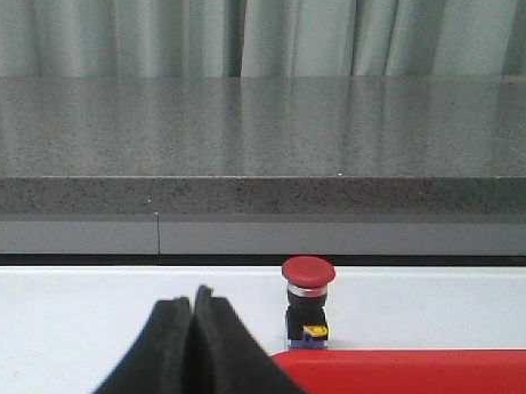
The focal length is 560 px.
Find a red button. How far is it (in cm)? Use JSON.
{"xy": [307, 271], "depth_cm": 40.4}
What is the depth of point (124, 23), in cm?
110.3
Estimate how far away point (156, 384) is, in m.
0.084
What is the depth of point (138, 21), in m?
1.082
